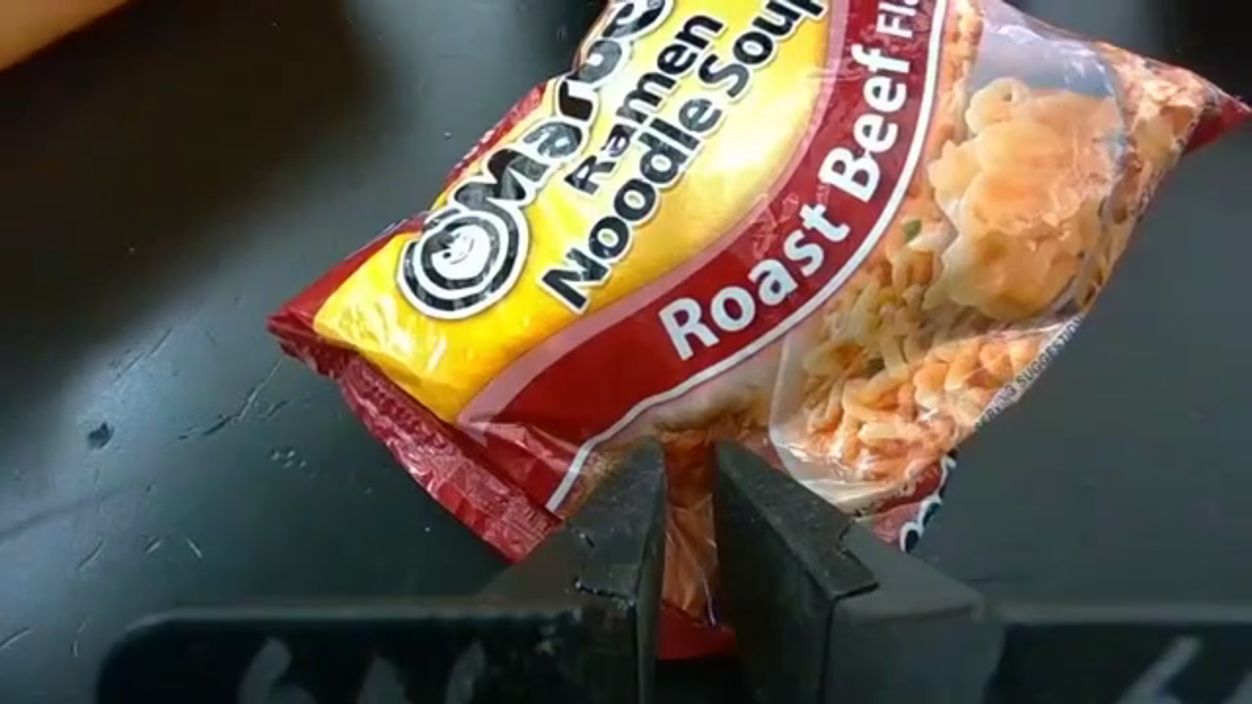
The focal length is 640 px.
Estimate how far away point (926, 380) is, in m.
0.10
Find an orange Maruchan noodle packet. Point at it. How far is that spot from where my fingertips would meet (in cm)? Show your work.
Where the fingertips would meet: at (690, 468), depth ≈ 11.0 cm
Orange Maruchan noodle packet: at (771, 241), depth ≈ 9.2 cm
Forward = object depth - fingertip depth = 9.2 - 11.0 = -1.8 cm
Right of the fingertips ≈ 1.0 cm
Down from the fingertips ≈ -3.6 cm
Distance = √(forward² + right² + down²) = √((-1.8)² + 1.0² + (-3.6)²) = 4.1 cm
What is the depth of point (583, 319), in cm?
9.2
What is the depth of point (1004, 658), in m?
0.04
